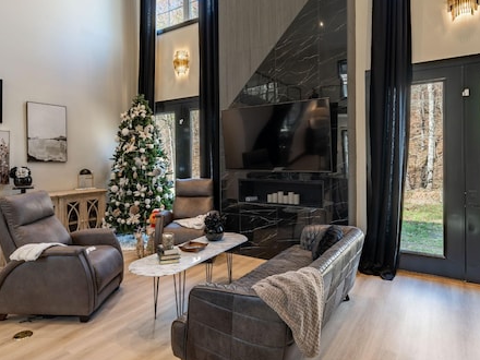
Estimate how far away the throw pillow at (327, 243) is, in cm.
292.0
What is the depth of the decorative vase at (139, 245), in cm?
477.7
